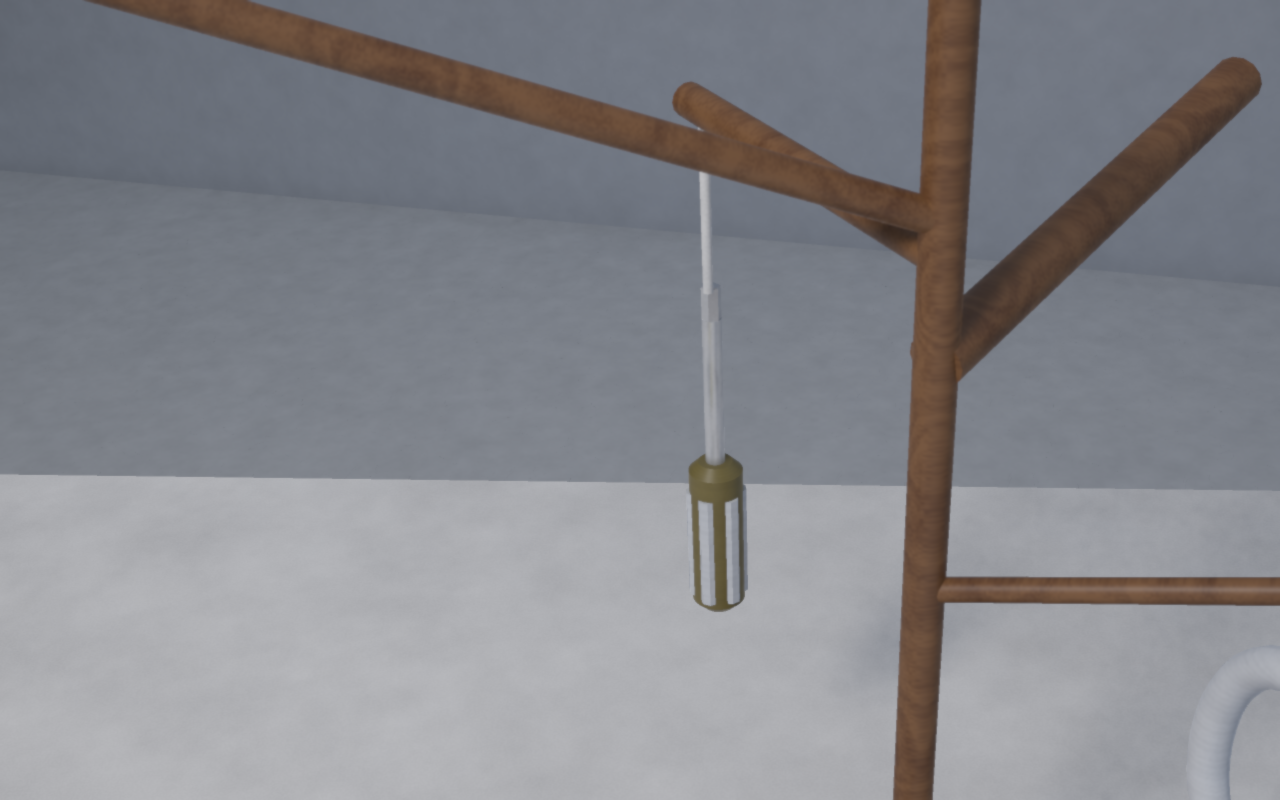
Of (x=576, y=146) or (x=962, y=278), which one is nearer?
(x=962, y=278)

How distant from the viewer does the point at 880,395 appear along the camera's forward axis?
2501mm

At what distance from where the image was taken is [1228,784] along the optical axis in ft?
1.169

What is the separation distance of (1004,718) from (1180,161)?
0.255m

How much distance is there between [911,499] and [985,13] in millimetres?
2641

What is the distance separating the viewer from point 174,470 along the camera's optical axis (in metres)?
2.386

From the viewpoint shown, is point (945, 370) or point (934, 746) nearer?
point (945, 370)

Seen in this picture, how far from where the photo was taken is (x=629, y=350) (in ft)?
8.881

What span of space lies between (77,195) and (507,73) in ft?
4.043

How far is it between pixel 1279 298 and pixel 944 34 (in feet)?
9.044

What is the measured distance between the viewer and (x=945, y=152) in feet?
0.949

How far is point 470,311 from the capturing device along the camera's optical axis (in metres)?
2.901

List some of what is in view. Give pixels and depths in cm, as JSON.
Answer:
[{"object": "screwdriver", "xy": [716, 488], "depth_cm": 42.6}]

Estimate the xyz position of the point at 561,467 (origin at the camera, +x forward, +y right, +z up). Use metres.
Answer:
(2.334, -0.126, -0.109)

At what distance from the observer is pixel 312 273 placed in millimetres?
3121

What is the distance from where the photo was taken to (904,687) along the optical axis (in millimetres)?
354

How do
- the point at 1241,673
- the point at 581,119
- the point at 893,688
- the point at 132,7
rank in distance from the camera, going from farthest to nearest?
the point at 893,688 → the point at 1241,673 → the point at 581,119 → the point at 132,7

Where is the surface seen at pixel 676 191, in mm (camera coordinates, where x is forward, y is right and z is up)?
(3191, 80, 459)
